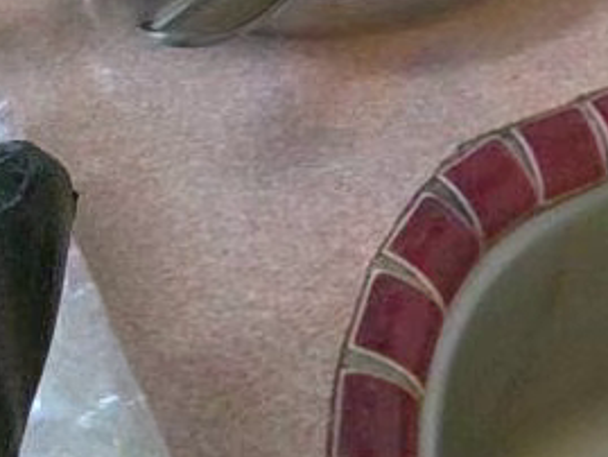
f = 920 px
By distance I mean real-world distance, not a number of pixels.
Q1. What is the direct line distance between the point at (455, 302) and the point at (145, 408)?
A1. 7.5 centimeters.

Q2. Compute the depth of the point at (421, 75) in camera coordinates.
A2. 20.7 centimeters.

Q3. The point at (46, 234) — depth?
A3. 9.1 centimeters.

